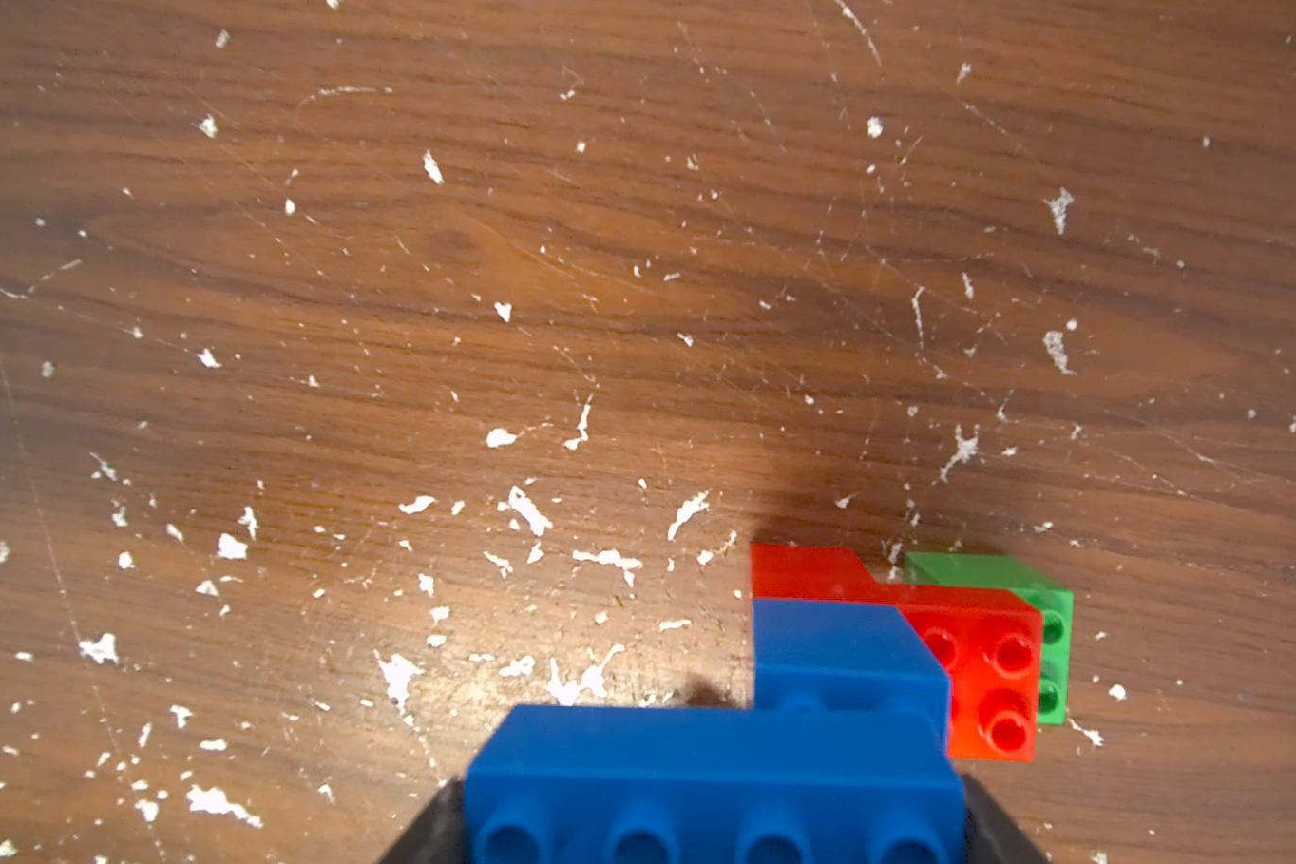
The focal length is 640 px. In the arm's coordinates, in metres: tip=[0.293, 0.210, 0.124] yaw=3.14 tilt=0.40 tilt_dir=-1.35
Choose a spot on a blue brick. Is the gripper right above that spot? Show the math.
Blue brick: at (719, 862)
Where the gripper would land: (695, 822)
Error right in the picture ≈ 0.005 m
Error up in the picture ≈ 0.005 m (measured in the arm's xy plane; from this camera angle, the point appears below the landing spot)
Picture right, in the arm's axes = (cos(yaw), sin(yaw)) = (cos(3.14), sin(3.14)) = (-1.000, 0.002)
Picture up, in the arm's axes = (-sin(yaw), cos(yaw)) = (-0.002, -1.000)
Move = error right × picture right + error up × picture up = 0.005 × (-1.000, 0.002) + 0.005 × (-0.002, -1.000) = (-0.005, -0.005) m
Target = tip + move = (0.293, 0.210) + (-0.005, -0.005) = (0.288, 0.205) m
Length of the move = √((-0.005)² + (-0.005)²) = 0.007 m
Lined up (within 0.02 m)? 0.007 < 0.02, so yes
